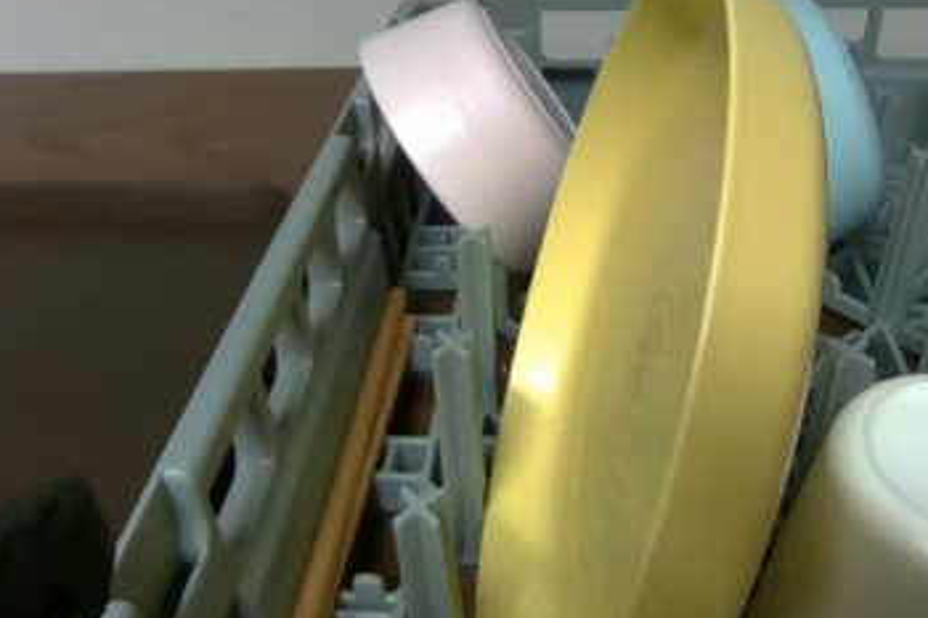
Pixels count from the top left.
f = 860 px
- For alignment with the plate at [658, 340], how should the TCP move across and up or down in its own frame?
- 0.036 metres to the right, 0.049 metres down
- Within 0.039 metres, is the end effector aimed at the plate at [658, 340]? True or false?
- False
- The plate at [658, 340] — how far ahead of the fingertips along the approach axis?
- 0.122 metres
